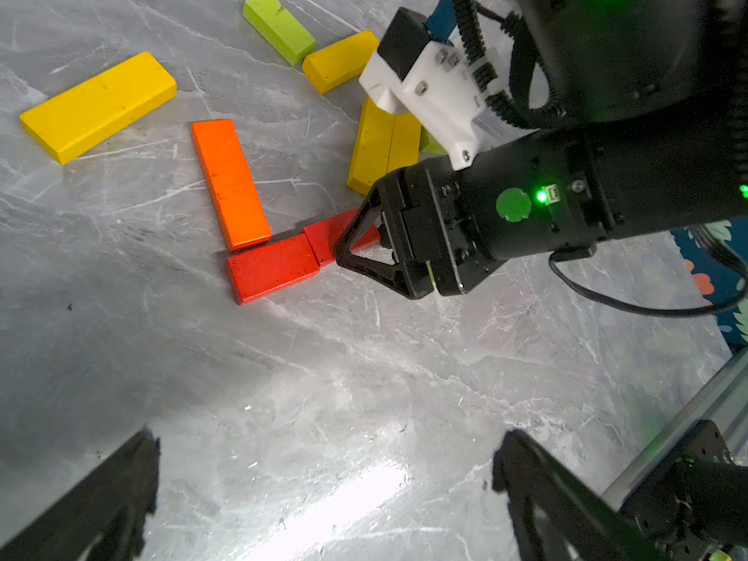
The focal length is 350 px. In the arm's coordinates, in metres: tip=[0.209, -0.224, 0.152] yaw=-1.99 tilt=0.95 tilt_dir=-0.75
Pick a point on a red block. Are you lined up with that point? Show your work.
Red block: at (278, 264)
Spot straight below the gripper: (239, 426)
Gap right in the image ≈ 0.013 m
Gap up in the image ≈ 0.094 m
Image right, in the arm's axes = (cos(yaw), sin(yaw)) = (cos(-1.99), sin(-1.99)) = (-0.407, -0.913)
Image up, in the arm's axes = (-sin(yaw), cos(yaw)) = (0.913, -0.407)
Move = gap right · image right + gap up · image up = 0.013 · (-0.407, -0.913) + 0.094 · (0.913, -0.407) = (0.081, -0.050) m
New position = tip + move = (0.209, -0.224) + (0.081, -0.050) = (0.290, -0.274) m
Distance to move = √(0.081² + (-0.050)²) = 0.095 m
Lined up (within 0.02 m)? 0.095 ≥ 0.02, so no
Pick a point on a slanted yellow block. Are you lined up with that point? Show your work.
Slanted yellow block: at (338, 63)
Spot straight below the gripper: (239, 426)
Gap right in the image ≈ 0.056 m
Gap up in the image ≈ 0.285 m
Image right, in the arm's axes = (cos(yaw), sin(yaw)) = (cos(-1.99), sin(-1.99)) = (-0.407, -0.913)
Image up, in the arm's axes = (-sin(yaw), cos(yaw)) = (0.913, -0.407)
Move = gap right · image right + gap up · image up = 0.056 · (-0.407, -0.913) + 0.285 · (0.913, -0.407) = (0.237, -0.167) m
New position = tip + move = (0.209, -0.224) + (0.237, -0.167) = (0.446, -0.391) m
Distance to move = √(0.237² + (-0.167)²) = 0.290 m
Lined up (within 0.02 m)? 0.290 ≥ 0.02, so no
